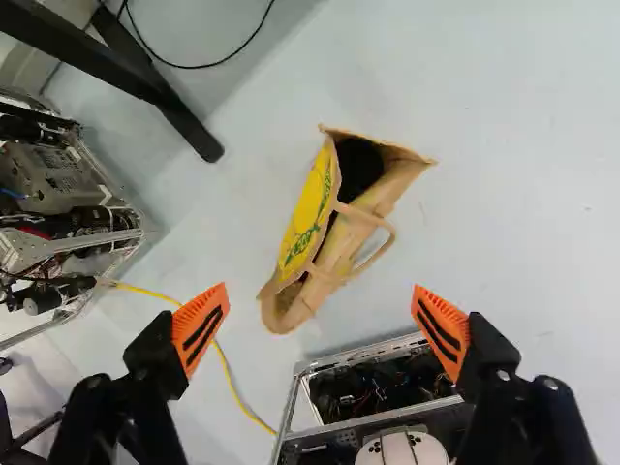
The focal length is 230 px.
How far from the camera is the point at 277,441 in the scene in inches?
18.98

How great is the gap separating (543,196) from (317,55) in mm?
770

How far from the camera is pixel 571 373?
0.75m

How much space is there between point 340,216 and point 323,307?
0.40 metres

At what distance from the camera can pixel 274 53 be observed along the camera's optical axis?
0.67 metres

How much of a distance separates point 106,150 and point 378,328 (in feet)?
3.54

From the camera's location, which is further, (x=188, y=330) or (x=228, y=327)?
(x=228, y=327)

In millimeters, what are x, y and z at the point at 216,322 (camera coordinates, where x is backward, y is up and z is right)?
(-163, -56, -71)

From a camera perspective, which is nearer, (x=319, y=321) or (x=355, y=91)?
(x=355, y=91)

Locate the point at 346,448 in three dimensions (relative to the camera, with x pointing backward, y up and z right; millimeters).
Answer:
(-470, -420, 56)

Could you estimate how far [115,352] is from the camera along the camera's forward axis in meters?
0.90

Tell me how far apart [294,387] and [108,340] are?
0.77 metres

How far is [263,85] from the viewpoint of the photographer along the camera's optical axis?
0.69 meters

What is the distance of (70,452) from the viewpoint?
0.08m

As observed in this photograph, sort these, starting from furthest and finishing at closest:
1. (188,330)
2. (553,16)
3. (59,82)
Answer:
(59,82)
(553,16)
(188,330)

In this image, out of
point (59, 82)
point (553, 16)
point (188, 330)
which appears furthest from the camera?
point (59, 82)

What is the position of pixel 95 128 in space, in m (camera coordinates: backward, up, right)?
(-0.749, 0.372, -0.733)

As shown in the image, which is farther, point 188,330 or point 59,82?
point 59,82

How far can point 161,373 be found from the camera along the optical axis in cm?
10.9

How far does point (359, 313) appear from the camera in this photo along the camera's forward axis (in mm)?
778

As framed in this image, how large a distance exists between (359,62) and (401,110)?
179mm

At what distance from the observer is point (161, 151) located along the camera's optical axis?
74.2cm

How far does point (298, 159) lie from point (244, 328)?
1.989 feet
